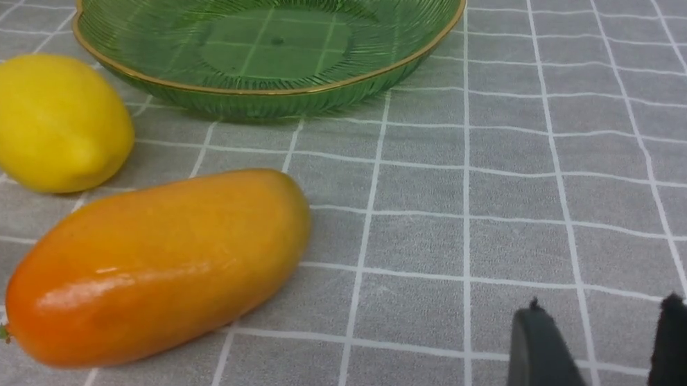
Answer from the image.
(1) Say whether point (296, 112) sits closer to the lens than point (412, 273) does. (yes/no)
Solution: No
(2) Tell me the distance from the viewpoint to point (486, 215).
Solution: Looks like 31.0 cm.
(3) Estimate depth: point (531, 193).
Solution: I'd say 32.2 cm.
(4) How far away from the viewer does point (63, 190) sit?
Solution: The camera is 30.6 cm from point (63, 190).
(5) Report the depth value at point (461, 170).
Solution: Close to 33.6 cm.
(6) Less than 16 cm between the lens and point (298, 249)? (yes/no)
Solution: No
